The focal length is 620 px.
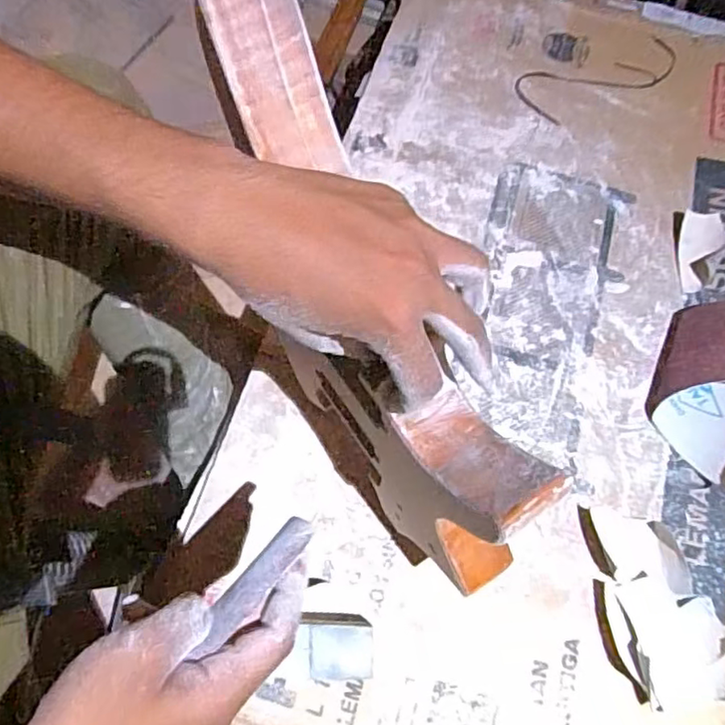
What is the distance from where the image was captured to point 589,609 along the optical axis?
0.535m

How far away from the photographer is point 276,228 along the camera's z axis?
0.264 m

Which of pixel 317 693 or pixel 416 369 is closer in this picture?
pixel 416 369

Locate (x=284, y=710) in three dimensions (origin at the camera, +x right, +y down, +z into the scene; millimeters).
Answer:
(-61, 274, 489)

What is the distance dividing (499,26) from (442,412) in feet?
2.142

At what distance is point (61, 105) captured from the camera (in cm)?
25.3

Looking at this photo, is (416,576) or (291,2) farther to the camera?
(416,576)

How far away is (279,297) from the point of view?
27.1cm

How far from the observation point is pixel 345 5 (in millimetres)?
1220

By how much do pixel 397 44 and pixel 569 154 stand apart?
0.254 m

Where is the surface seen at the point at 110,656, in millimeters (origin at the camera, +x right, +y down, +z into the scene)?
(-112, 131, 275)

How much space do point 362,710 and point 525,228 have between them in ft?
1.635

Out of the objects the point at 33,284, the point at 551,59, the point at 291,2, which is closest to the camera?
the point at 291,2

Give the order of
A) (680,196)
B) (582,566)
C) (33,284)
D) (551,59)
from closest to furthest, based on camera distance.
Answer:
(33,284) → (582,566) → (680,196) → (551,59)

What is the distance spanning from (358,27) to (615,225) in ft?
2.692

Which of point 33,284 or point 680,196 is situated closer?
point 33,284

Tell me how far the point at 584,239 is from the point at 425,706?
0.489m

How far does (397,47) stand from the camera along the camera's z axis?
774mm

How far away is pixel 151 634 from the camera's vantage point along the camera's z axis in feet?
0.924

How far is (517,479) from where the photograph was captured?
29.9 centimetres

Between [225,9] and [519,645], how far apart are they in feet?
1.655

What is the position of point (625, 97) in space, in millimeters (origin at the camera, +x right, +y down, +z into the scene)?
(321, -325, 767)

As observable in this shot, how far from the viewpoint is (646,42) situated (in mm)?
797
